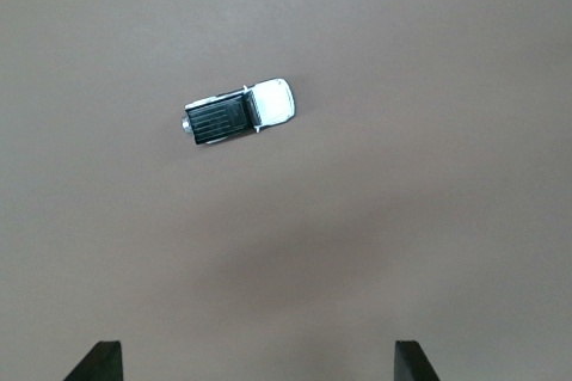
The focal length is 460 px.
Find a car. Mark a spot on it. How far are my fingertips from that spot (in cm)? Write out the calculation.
Where the fingertips would meet: pixel (260, 351), depth ≈ 16.4 cm
Car: pixel (217, 117), depth ≈ 54.2 cm
Ahead = object depth − fingertip depth = 54.2 − 16.4 = 37.8 cm
Right of the fingertips ≈ -7.3 cm
Down from the fingertips ≈ -13.0 cm
Total distance = √(ahead² + right² + down²) = √(37.8² + (-7.3)² + (-13.0)²) = 40.6 cm
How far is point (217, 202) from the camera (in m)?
0.595
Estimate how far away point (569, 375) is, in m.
0.661
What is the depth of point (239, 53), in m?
0.557
